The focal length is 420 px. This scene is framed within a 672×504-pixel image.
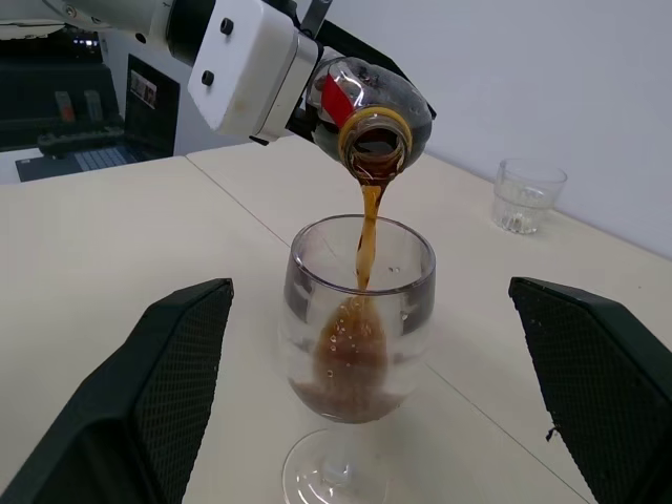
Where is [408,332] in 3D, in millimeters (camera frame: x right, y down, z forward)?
(30, 31, 163)

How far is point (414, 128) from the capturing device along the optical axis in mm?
159

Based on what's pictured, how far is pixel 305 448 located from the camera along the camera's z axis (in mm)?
274

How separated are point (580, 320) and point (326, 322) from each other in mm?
97

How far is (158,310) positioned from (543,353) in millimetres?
78

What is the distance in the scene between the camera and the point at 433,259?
0.165 m

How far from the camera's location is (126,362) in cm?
6.3

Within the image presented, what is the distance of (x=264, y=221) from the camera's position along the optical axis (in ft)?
1.704

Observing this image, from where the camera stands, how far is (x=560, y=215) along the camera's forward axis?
1.974ft

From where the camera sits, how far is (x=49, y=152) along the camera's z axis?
0.983 metres

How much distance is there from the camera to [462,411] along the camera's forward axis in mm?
310

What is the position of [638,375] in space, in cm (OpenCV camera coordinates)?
(4.5, 1.8, 6.1)

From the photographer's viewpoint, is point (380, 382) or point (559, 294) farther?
point (380, 382)

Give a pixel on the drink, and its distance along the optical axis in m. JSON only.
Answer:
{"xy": [366, 226], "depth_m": 0.179}

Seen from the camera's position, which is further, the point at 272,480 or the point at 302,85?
the point at 272,480

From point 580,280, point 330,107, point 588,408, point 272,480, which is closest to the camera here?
point 588,408

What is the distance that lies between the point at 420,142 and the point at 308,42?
0.057 m

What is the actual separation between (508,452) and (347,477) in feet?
0.373
